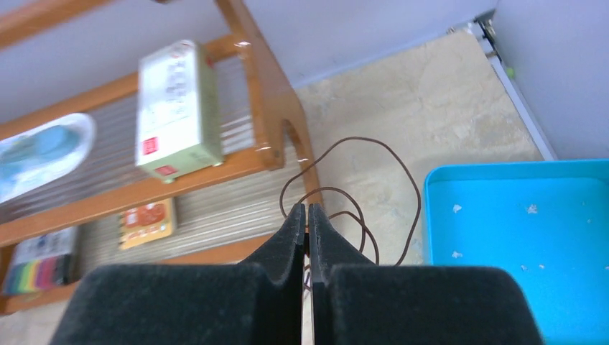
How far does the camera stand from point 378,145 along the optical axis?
1.281 feet

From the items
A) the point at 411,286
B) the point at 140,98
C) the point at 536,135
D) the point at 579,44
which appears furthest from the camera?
the point at 536,135

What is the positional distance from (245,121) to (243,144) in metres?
0.022

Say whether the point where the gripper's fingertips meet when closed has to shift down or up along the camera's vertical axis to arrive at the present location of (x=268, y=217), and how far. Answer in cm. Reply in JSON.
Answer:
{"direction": "down", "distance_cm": 3.5}

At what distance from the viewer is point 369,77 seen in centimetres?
42.4

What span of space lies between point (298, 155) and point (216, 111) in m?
0.120

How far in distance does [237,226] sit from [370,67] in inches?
11.01

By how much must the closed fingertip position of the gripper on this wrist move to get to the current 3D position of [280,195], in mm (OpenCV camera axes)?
(-37, 8, 252)

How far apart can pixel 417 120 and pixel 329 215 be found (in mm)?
161

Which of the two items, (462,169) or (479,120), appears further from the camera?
(479,120)

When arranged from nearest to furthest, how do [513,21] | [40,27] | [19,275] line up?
[40,27] → [513,21] → [19,275]

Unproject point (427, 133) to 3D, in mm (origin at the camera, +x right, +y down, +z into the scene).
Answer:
(143, -54, 378)

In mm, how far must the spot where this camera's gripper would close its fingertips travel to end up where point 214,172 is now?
128

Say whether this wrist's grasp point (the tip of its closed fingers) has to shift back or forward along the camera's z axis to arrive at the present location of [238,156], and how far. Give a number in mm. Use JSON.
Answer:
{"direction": "forward", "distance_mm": 100}

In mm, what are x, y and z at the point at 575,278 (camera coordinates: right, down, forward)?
(253, 96, 294)

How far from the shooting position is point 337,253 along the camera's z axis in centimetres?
8.6

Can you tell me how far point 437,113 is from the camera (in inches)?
15.08

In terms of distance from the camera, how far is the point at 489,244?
0.322m

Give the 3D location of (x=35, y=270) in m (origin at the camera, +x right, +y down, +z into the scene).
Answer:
(-0.384, 0.130, 0.431)

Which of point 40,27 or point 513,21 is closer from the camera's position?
point 40,27

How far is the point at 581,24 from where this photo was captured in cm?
28.4

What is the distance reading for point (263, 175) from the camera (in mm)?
418

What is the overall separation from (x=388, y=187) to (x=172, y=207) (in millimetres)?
282

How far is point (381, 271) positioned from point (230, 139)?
0.238m

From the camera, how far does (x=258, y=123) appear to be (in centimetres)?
23.6

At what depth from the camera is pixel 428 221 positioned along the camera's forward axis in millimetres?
299
